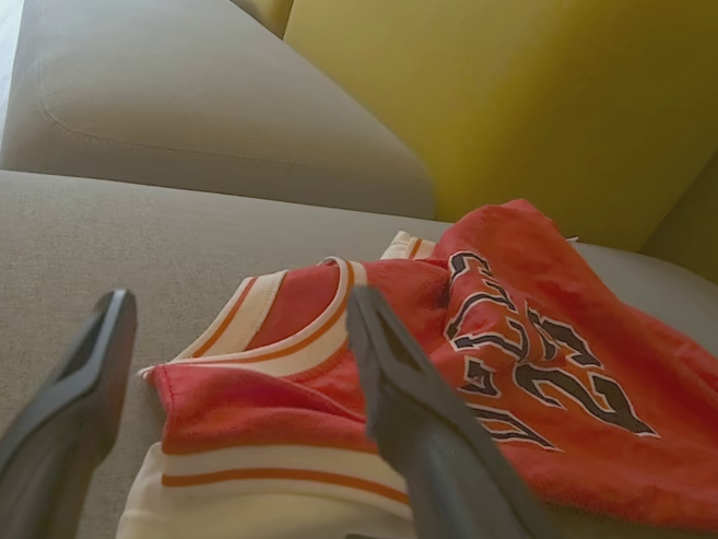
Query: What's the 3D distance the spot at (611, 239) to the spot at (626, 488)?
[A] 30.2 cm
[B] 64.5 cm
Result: B
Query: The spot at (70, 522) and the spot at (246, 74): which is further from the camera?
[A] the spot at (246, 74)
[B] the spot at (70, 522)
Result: A
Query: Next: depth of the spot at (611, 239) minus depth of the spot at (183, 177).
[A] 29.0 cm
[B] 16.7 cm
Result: A
